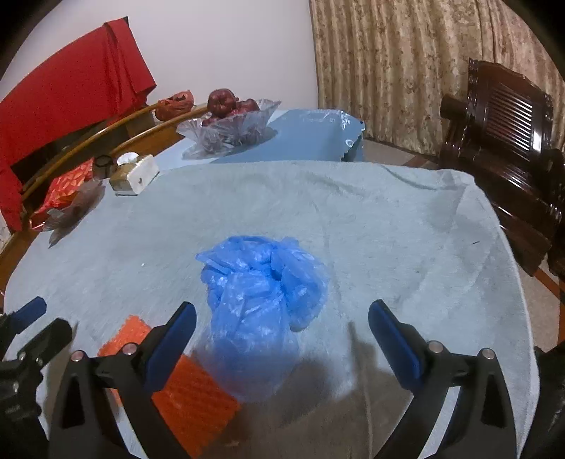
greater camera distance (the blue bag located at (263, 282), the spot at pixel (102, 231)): spot at pixel (102, 231)
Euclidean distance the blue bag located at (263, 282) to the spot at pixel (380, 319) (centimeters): 7.2
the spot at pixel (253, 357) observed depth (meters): 0.104
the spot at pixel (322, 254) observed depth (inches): 7.5
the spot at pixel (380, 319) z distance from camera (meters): 0.095
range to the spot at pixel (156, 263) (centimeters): 21.6
